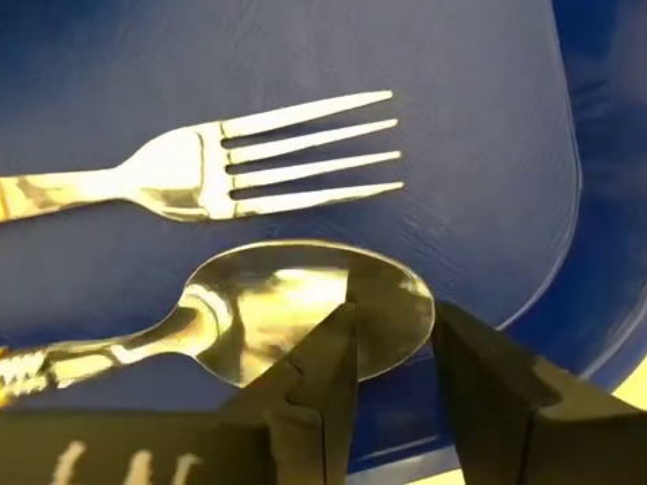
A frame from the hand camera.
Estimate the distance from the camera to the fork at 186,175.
11.1cm
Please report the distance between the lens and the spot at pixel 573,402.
5.6cm
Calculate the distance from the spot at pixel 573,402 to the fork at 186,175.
9.6cm
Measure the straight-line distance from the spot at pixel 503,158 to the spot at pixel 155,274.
9.9cm
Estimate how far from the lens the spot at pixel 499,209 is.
11.9cm
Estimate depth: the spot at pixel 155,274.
11.6cm
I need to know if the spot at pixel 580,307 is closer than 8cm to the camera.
No
